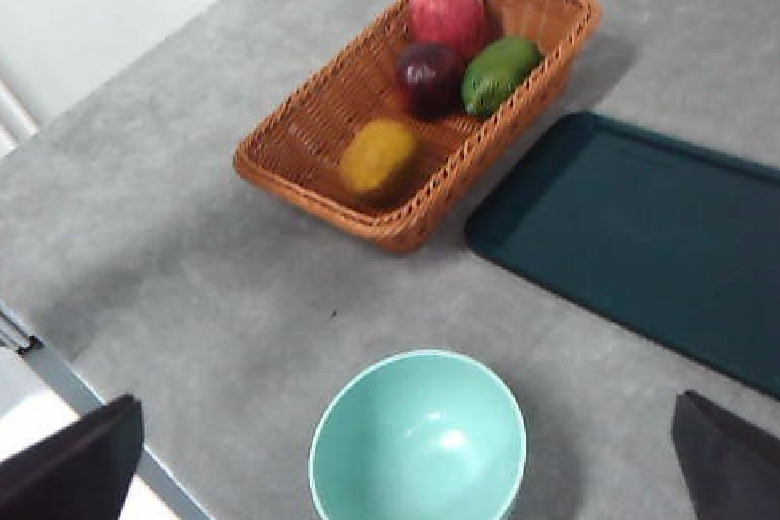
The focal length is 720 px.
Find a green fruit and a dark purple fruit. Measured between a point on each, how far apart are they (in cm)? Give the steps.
Green fruit: at (502, 64), depth ≈ 57.4 cm
Dark purple fruit: at (429, 72), depth ≈ 59.2 cm
Gap across the image ≈ 5.8 cm
Depth gap = 59.2 − 57.4 = 1.8 cm
Straight-line distance = √(gap across the image² + depth gap²) = √(5.8² + 1.8²) = 6.1 cm
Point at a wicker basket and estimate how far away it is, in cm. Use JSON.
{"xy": [293, 149], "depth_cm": 62.0}
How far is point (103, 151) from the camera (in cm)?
74.5
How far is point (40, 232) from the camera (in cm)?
68.3
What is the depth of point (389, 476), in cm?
42.8
